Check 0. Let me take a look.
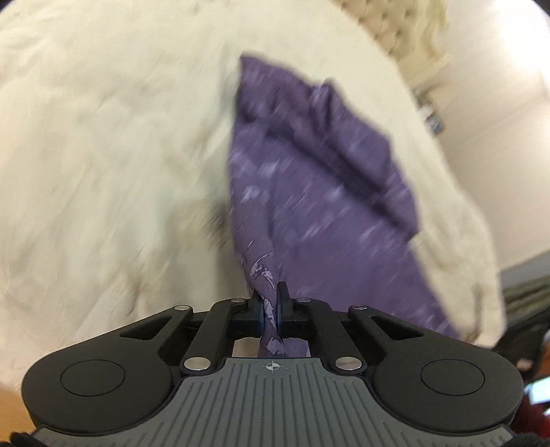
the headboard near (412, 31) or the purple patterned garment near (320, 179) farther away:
the headboard
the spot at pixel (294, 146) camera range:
330 mm
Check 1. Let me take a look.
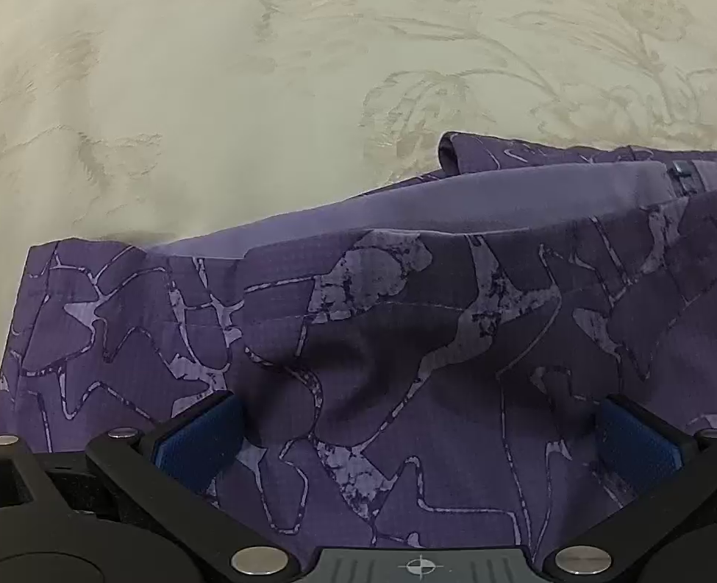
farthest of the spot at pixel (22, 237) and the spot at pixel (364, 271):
the spot at pixel (22, 237)
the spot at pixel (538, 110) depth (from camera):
189 mm
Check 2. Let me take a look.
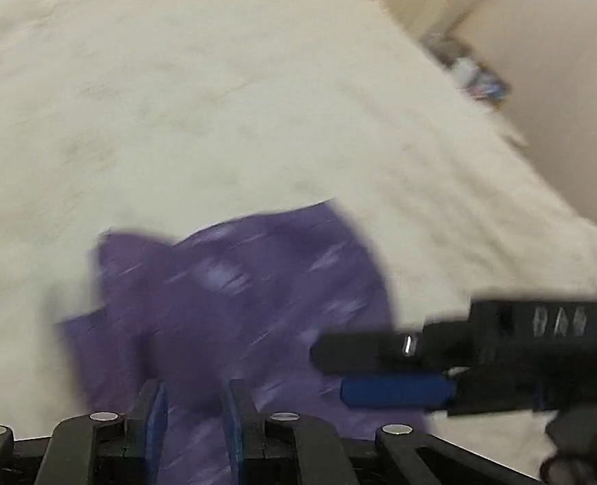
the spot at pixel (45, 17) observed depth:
505 mm
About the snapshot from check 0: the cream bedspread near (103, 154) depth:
162 mm
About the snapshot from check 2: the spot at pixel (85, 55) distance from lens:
482 mm
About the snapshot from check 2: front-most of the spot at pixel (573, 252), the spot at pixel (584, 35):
the spot at pixel (573, 252)
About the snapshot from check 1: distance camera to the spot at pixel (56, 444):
117 mm
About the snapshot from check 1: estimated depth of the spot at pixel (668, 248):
116 mm
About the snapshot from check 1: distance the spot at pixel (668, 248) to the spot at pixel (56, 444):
157 mm
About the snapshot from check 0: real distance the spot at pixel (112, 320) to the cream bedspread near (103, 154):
126 mm
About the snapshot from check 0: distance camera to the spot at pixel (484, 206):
1571 mm
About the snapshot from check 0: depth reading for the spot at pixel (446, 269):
529 mm
